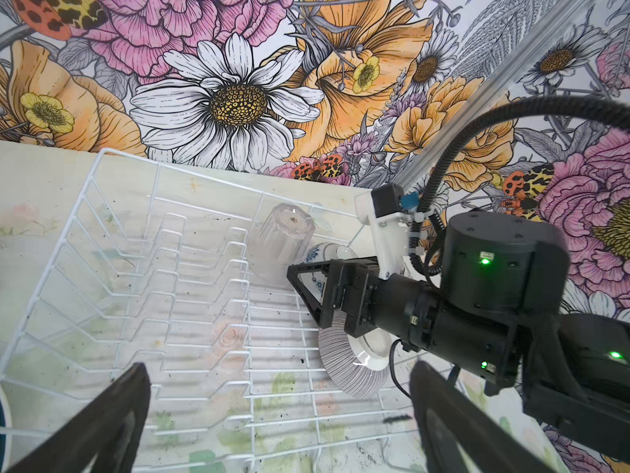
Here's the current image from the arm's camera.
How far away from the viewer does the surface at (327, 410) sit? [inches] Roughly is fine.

14 in

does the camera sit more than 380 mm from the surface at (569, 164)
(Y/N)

Y

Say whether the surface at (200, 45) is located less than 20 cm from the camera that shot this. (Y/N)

N

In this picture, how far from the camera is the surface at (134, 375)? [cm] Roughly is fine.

8 cm

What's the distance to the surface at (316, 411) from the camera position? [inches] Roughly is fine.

14 in

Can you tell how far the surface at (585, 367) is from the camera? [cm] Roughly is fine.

20 cm

